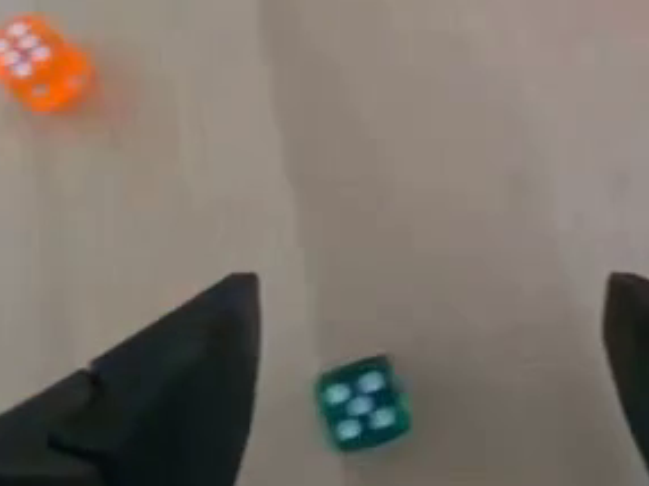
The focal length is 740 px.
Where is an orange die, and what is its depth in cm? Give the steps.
Location: (41, 69)
Edge pixels: (12, 94), (61, 37)
Size in pixels = √((61 − 12)² + (94 − 37)²) = 75 px
Physical size ≈ 1.4 cm
Distance from the camera = focal length × physical size / size in pixels = 740 × 1.4 / 75 = 13.8 cm
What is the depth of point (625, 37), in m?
0.144
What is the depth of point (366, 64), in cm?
14.6
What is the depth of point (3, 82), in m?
0.138
